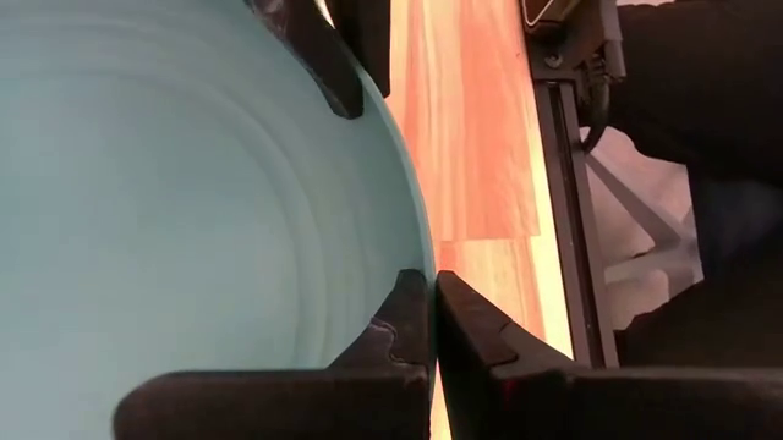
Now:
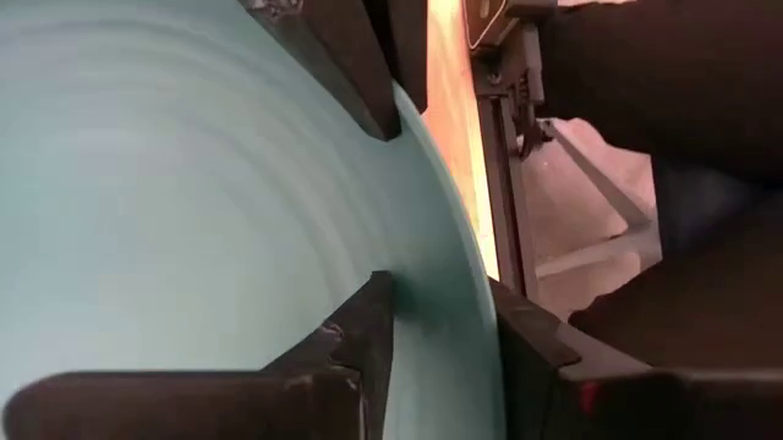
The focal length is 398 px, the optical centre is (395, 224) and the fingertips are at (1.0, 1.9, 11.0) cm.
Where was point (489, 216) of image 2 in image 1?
[551, 218]
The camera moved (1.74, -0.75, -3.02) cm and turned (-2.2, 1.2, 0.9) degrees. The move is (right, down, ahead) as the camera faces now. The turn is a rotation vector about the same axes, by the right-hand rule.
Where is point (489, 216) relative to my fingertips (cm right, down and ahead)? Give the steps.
Same point in image 1: (551, 218)
Lens distortion: small
Corrected for the turn = (551, 218) rotated by (2.2, -1.2, -0.9) degrees = (541, 200)
Shift in x = 541 - 489 = 52 px
Pixels from centre = 541 - 395 = 146 px
Depth = (focal length * move right - pixels from centre * move ahead) / shift = (398 * 1.74 - 146 * (-3.02)) / 52 = (692.52 - (-440.92)) / 52 = 1133.44 / 52 = 21.8 cm
Right of the camera = (x - centre x) * depth / focal length = (489 - 395) * 21.8 / 398 = 5.1 cm
Down from the camera = (y - centre y) * depth / focal length = (216 - 224) * 21.8 / 398 = -0.4 cm
Offset = (right, down, depth) - fingertips = (5.1, -0.4, 21.8) - (1.0, 1.9, 11.0) = (4.1, -2.3, 10.8) cm
Between the fingers? no
